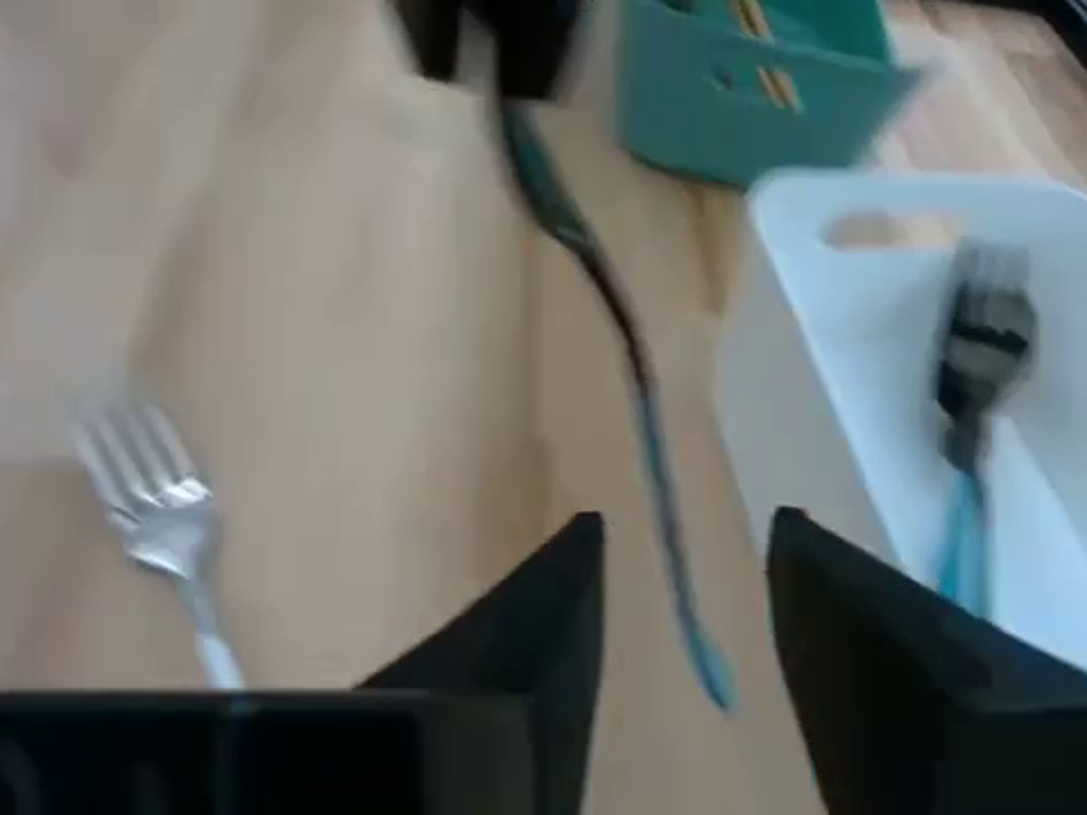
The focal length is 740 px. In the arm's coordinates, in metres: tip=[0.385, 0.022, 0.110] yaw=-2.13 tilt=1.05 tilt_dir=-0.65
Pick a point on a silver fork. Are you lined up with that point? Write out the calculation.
Silver fork: pixel (148, 485)
Where the gripper would land if lowered straight down: (599, 751)
Error right in the picture: about -0.141 m
Error up in the picture: about 0.066 m
Picture right, in the arm's axes = (cos(yaw), sin(yaw)) = (cos(-2.13), sin(-2.13)) = (-0.531, -0.848)
Picture up, in the arm's axes = (-sin(yaw), cos(yaw)) = (0.848, -0.531)
Move = error right * picture right + error up * picture up = -0.141 * (-0.531, -0.848) + 0.066 * (0.848, -0.531) = (0.131, 0.085) m
Target = tip + move = (0.385, 0.022) + (0.131, 0.085) = (0.516, 0.107) m
Length of the move = sqrt(0.131^2 + 0.085^2) = 0.156 m
Lined up (within 0.02 m)? 0.156 >= 0.02, so no
